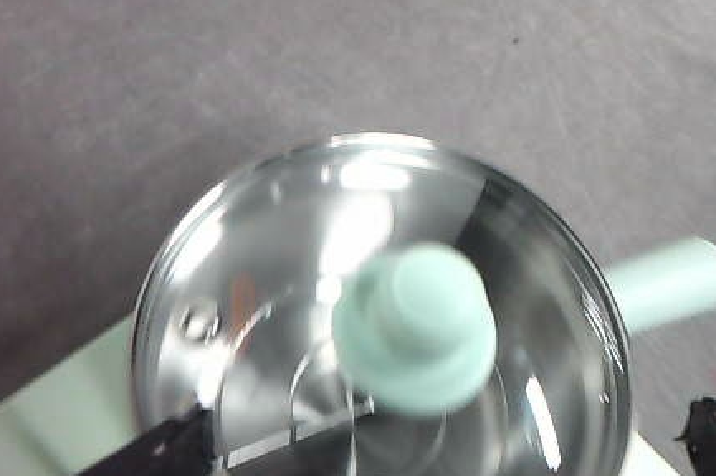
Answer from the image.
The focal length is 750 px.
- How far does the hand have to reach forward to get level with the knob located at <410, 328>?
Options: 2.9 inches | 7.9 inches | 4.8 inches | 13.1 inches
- 2.9 inches
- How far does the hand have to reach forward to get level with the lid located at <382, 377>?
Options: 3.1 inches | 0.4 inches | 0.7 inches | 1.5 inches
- 3.1 inches
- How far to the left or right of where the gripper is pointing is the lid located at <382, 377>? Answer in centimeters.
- Left by 2.0 centimeters
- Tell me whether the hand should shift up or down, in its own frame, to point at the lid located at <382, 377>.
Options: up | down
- down
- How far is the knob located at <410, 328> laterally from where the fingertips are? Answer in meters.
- Left by 0.012 meters
